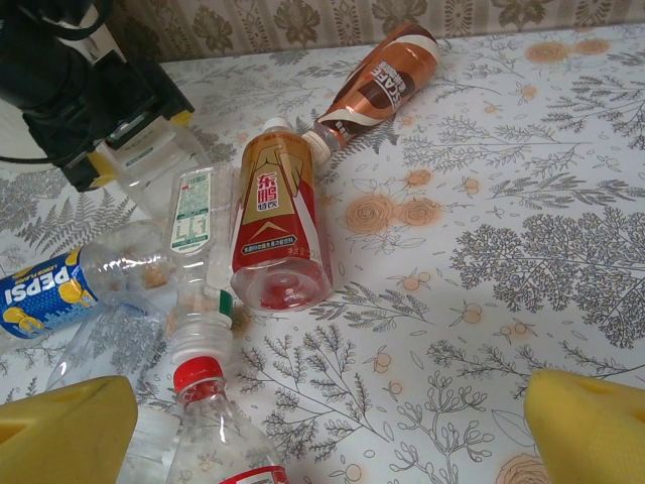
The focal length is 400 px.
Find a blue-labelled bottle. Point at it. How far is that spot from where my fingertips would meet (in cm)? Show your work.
Where the fingertips would meet: at (330, 391), depth ≈ 9.3 cm
Blue-labelled bottle: at (47, 296), depth ≈ 30.1 cm
Forward = object depth - fingertip depth = 30.1 - 9.3 = 20.8 cm
Right of the fingertips ≈ -21.6 cm
Down from the fingertips ≈ 0.7 cm
Straight-line distance = √(forward² + right² + down²) = √(20.8² + (-21.6)² + 0.7²) = 30.0 cm
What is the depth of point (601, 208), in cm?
28.7
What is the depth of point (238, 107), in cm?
48.6
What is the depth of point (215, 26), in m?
0.583
